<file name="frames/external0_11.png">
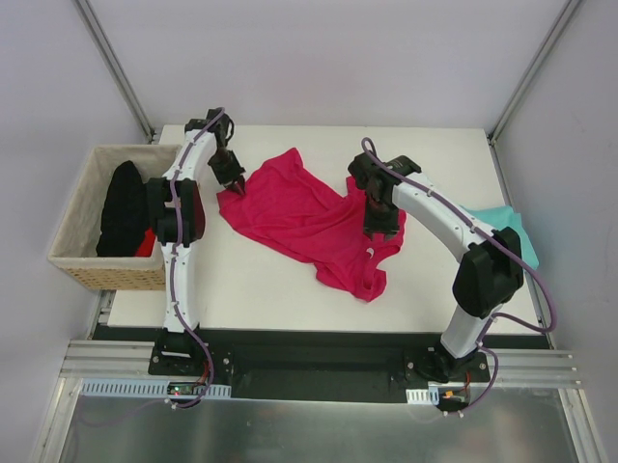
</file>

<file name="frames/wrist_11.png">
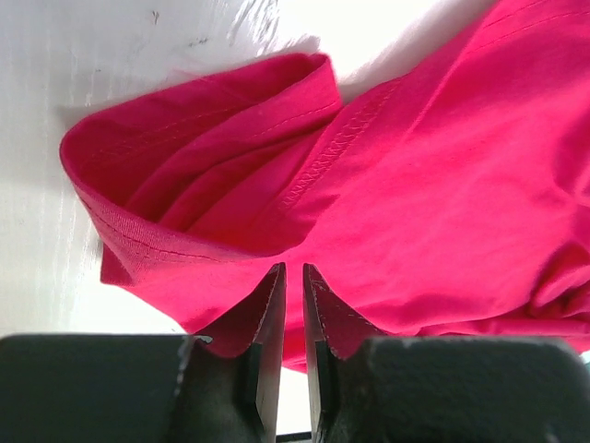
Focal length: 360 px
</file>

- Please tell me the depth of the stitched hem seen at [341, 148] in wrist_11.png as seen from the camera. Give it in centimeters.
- From the lens, the stitched hem seen at [341, 148] in wrist_11.png is about 12.6 centimetres away.
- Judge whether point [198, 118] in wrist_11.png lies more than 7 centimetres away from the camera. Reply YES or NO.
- YES
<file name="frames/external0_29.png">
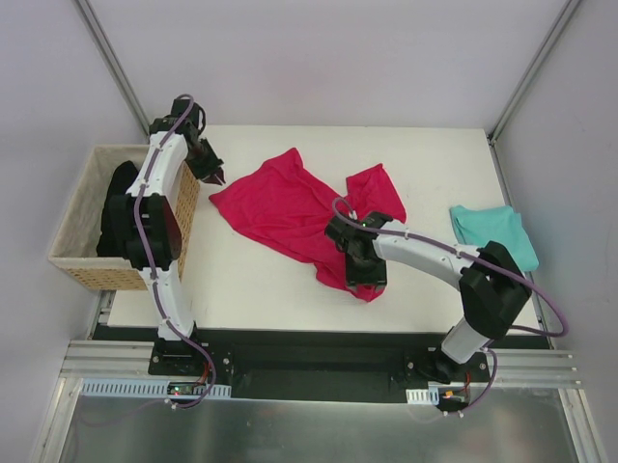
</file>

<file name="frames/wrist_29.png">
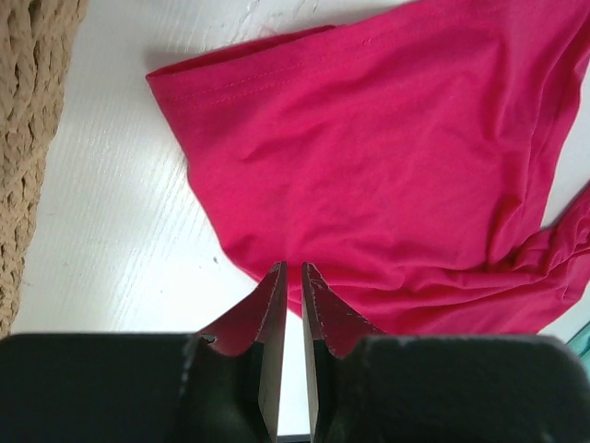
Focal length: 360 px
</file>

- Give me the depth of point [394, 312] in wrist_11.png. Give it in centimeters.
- The camera is separated from point [394, 312] in wrist_11.png by 24.9 centimetres.
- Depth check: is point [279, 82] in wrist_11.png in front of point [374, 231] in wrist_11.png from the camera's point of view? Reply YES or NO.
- YES
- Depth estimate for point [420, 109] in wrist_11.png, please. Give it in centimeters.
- From the look of it, point [420, 109] in wrist_11.png is 11.9 centimetres from the camera.
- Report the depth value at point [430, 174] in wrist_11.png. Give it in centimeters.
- Point [430, 174] in wrist_11.png appears at a camera distance of 16.1 centimetres.
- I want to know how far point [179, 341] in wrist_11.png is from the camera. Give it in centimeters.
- Point [179, 341] in wrist_11.png appears at a camera distance of 3.7 centimetres.
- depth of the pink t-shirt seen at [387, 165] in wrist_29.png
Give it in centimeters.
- Along the camera's viewing axis, the pink t-shirt seen at [387, 165] in wrist_29.png is 26.9 centimetres out.
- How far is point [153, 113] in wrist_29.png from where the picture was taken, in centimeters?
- The camera is separated from point [153, 113] in wrist_29.png by 20.8 centimetres.
